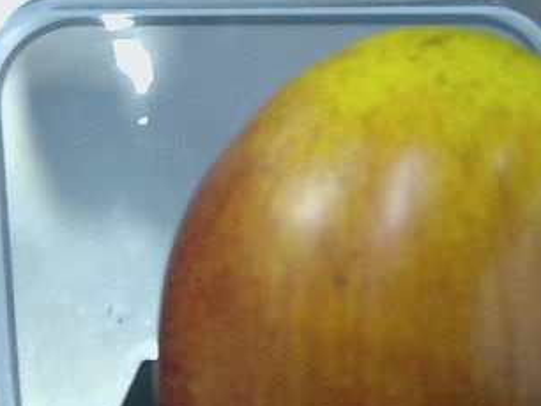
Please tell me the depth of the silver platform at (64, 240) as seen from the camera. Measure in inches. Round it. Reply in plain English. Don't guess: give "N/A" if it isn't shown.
Approximately 10 inches.
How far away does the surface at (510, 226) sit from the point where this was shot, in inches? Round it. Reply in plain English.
Around 4 inches.
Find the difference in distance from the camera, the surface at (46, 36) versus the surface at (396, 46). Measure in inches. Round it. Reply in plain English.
4 inches, approximately.
